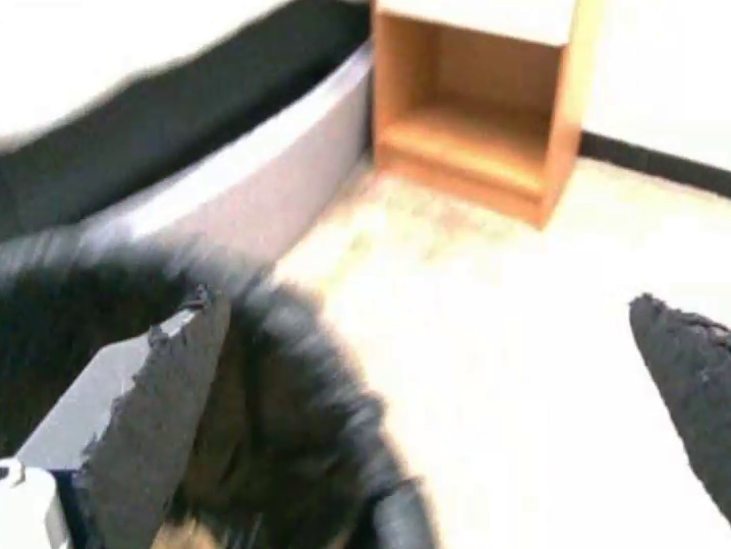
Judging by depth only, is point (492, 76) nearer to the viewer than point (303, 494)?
no
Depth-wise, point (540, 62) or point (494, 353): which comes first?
point (494, 353)
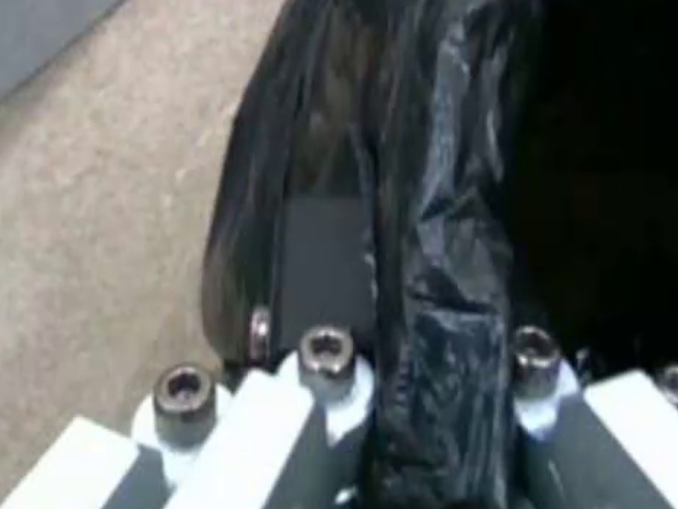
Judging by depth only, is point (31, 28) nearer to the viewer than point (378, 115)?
no
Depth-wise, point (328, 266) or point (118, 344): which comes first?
point (328, 266)
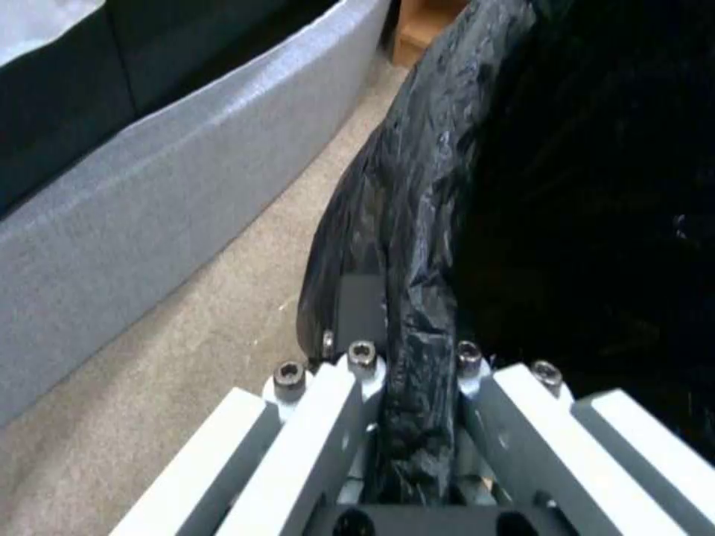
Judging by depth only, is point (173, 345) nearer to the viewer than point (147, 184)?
no
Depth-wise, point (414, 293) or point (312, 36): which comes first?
point (414, 293)
